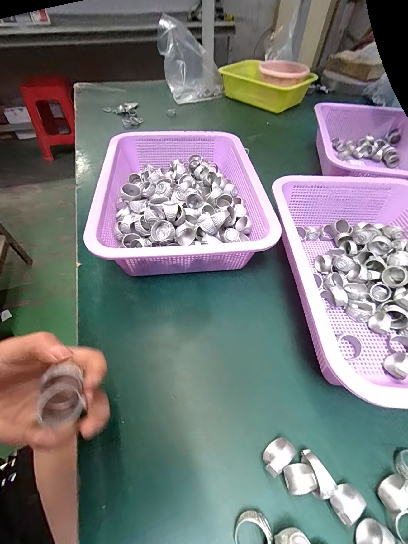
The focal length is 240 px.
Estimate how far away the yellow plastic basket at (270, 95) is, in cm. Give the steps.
Edges: (218, 71), (306, 92)
Physical span ≈ 28.8 cm
Apparent span = √((306 − 218)² + (92 − 71)²) = 90 px
Depth = focal length × physical span ÷ apparent span = 240 × 28.8 ÷ 90 = 76.8 cm
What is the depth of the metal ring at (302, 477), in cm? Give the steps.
Edges: (295, 463), (304, 495)
Physical span ≈ 2.7 cm
Apparent span = √((304 − 295)² + (495 − 463)²) = 33 px
Depth = focal length × physical span ÷ apparent span = 240 × 2.7 ÷ 33 = 19.6 cm
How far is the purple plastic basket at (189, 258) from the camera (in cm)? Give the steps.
Edges: (85, 226), (281, 226)
Physical span ≈ 30.7 cm
Apparent span = 281 − 85 = 196 px
Depth = focal length × physical span ÷ apparent span = 240 × 30.7 ÷ 196 = 37.6 cm
